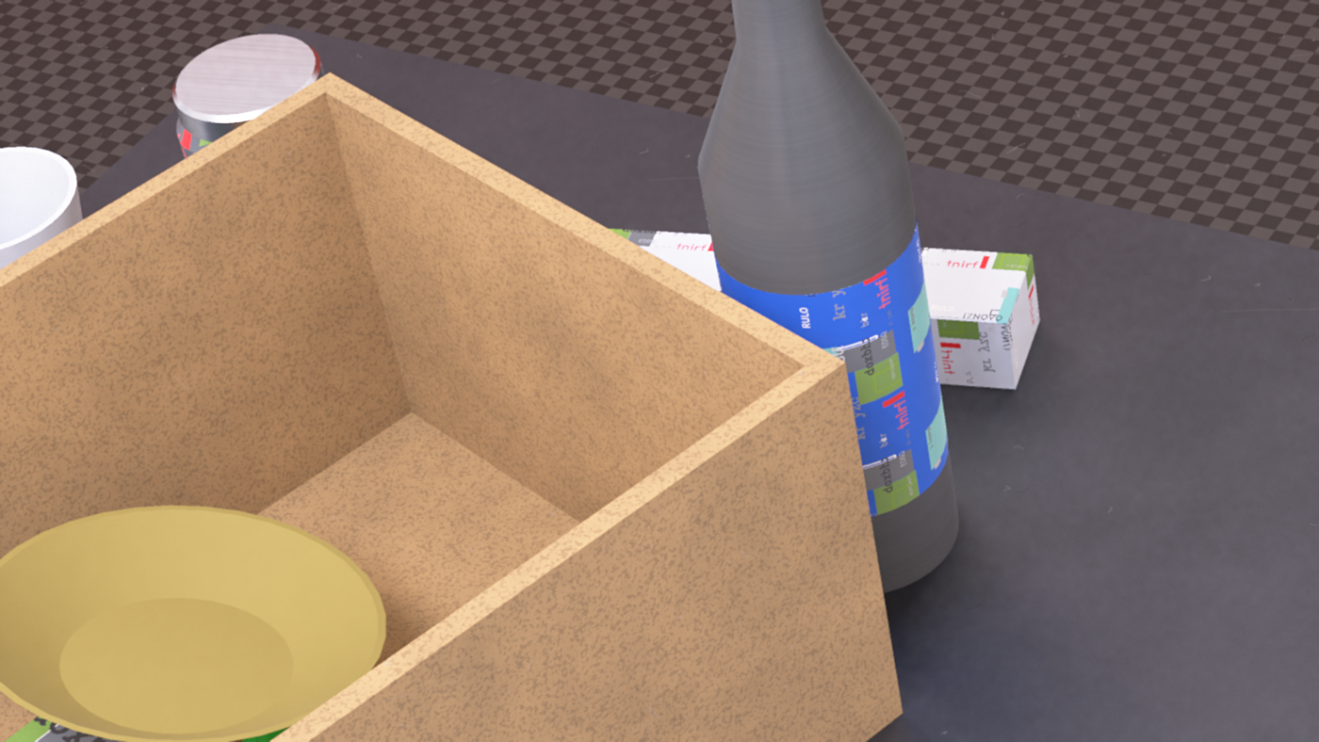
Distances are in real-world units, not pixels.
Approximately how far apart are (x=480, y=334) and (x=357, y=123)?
0.097 meters

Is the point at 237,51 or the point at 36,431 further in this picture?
the point at 237,51

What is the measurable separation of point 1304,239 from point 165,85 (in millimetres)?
1006

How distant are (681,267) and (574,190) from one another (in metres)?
0.136

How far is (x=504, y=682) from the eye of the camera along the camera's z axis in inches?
43.53

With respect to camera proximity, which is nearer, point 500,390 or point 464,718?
point 464,718

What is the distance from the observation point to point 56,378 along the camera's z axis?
130.9 centimetres

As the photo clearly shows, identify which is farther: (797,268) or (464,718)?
(797,268)

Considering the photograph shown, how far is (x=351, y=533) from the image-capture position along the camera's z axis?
139.0 cm

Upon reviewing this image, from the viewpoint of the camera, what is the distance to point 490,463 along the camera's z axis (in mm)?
1410

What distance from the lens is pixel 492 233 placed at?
1294 millimetres

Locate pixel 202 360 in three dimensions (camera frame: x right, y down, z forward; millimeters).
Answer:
(-183, -4, 1355)

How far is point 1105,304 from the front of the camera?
4.696 feet

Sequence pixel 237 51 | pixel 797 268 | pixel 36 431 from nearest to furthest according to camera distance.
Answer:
1. pixel 797 268
2. pixel 36 431
3. pixel 237 51

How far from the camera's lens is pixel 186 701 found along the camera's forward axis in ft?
4.069

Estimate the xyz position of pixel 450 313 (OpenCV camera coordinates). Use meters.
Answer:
(-0.084, -0.023, 1.361)

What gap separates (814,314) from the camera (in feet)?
4.030

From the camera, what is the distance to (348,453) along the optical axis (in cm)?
143.0

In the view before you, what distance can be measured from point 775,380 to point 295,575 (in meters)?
0.227

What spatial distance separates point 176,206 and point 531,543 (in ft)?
0.649

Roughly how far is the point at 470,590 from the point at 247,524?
9.7cm

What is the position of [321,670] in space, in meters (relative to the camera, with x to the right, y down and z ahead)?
(-0.125, 0.111, 1.254)

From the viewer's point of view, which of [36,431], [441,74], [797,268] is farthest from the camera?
[441,74]
